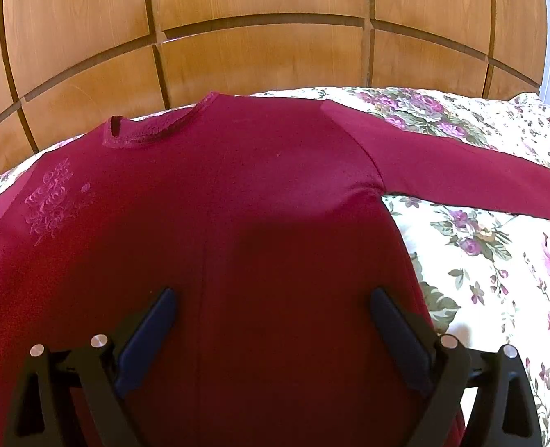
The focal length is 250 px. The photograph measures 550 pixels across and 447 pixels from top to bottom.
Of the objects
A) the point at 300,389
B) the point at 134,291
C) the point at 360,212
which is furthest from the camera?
the point at 360,212

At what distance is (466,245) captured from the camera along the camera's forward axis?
0.441 feet

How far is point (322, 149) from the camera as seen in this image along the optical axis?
179 millimetres

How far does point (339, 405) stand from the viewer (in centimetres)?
7.6

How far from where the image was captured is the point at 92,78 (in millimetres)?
340

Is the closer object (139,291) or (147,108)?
(139,291)

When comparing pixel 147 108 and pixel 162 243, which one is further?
pixel 147 108

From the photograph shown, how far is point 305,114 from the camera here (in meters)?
0.22

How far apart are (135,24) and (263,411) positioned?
54.0 cm

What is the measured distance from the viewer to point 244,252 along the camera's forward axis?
13.0 centimetres

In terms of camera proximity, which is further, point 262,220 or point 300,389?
point 262,220

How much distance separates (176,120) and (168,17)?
27.3 centimetres

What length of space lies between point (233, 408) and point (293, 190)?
12.4 cm

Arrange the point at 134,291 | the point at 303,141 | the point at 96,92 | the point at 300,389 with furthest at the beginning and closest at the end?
the point at 96,92 → the point at 303,141 → the point at 134,291 → the point at 300,389

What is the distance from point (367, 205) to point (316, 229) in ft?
0.12

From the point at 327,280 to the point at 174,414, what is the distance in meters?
0.09

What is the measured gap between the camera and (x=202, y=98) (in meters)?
0.42

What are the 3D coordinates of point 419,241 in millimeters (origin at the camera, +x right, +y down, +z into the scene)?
(91, 12, 141)

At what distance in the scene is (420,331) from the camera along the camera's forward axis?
70mm

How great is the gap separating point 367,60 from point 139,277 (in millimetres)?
513

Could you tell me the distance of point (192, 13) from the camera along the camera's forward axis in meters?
0.30

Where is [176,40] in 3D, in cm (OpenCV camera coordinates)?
(-17.3, -32.4, 33.5)

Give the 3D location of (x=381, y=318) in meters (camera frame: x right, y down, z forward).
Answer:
(0.044, 0.039, 0.093)
